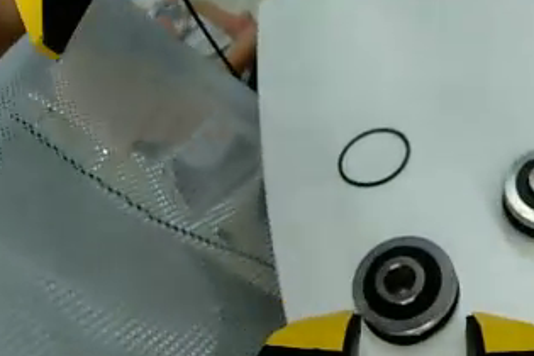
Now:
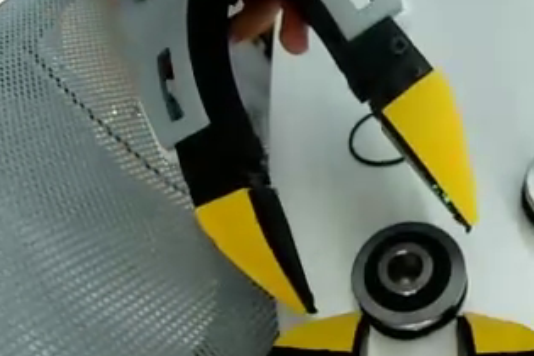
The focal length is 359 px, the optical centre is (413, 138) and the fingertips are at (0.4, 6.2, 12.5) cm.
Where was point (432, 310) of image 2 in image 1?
[428, 316]
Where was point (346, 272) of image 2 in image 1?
[347, 288]
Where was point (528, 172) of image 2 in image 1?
[506, 178]
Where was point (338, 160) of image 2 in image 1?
[330, 184]
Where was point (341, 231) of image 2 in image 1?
[339, 250]
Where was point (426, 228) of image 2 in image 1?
[416, 241]
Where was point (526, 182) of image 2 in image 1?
[505, 188]
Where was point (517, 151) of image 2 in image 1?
[495, 159]
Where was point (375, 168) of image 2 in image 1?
[365, 189]
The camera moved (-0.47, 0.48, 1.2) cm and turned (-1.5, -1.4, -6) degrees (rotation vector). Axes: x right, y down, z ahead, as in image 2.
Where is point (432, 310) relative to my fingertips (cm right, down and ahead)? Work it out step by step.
Match in image 1: (428, 316)
Lens distortion: too large to triangulate
Depth by eye ≈ 11.0 cm
Right of the camera ≈ 0.6 cm
Down from the camera ≈ 5.8 cm
Offset = (right, down, depth) − fingertips = (0.6, 5.8, 11.0) − (0.4, 6.2, 12.5) = (0.2, -0.4, -1.5) cm
Would closing now pinch that exact spot? yes
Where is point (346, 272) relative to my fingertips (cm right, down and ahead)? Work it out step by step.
Match in image 1: (347, 288)
Lens distortion: too large to triangulate
Depth by eye ≈ 14.3 cm
Right of the camera ≈ -2.8 cm
Down from the camera ≈ 5.7 cm
Offset = (right, down, depth) − fingertips = (-2.8, 5.7, 14.3) − (0.4, 6.2, 12.5) = (-3.2, -0.5, 1.8) cm
Would closing now pinch that exact spot? no
